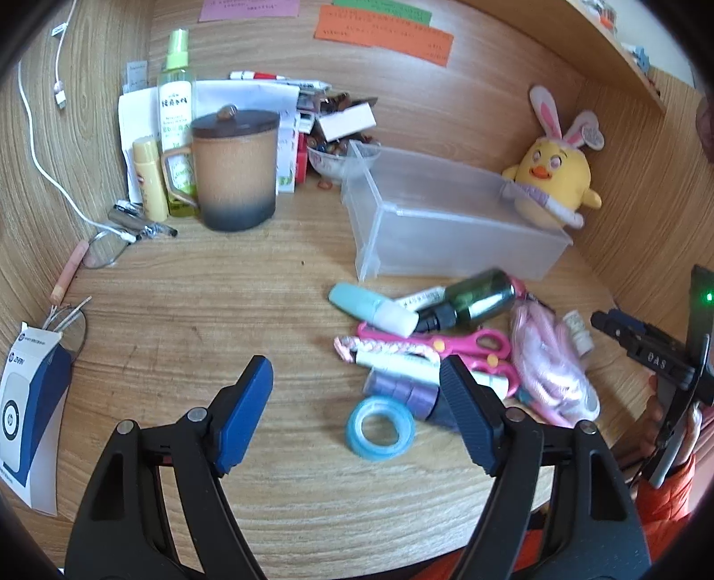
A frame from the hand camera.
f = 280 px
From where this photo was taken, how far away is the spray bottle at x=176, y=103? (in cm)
17.3
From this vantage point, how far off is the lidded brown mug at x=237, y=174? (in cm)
21.6
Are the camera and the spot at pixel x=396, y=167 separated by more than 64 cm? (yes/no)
No.
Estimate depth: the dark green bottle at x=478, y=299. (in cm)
20.1
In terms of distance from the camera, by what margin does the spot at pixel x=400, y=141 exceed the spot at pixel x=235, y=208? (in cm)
17.0
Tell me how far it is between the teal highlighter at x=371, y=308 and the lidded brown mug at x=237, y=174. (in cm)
16.8
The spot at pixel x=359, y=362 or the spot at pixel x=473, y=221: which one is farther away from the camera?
spot at pixel x=473, y=221
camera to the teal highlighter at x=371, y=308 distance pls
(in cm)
20.2
